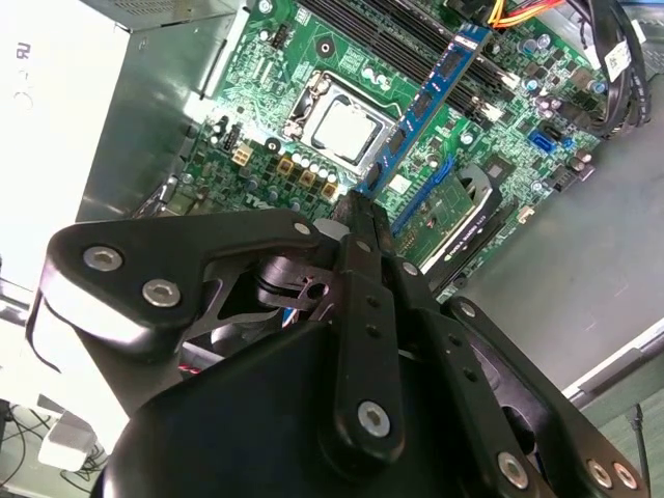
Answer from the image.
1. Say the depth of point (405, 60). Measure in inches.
10.2 inches
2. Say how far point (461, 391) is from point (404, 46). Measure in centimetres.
23.3 centimetres
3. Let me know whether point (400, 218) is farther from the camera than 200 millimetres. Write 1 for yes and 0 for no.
1
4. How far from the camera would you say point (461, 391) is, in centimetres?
7.8 centimetres
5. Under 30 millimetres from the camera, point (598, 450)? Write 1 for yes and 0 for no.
0
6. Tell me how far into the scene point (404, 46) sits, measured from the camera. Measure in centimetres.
25.3 centimetres
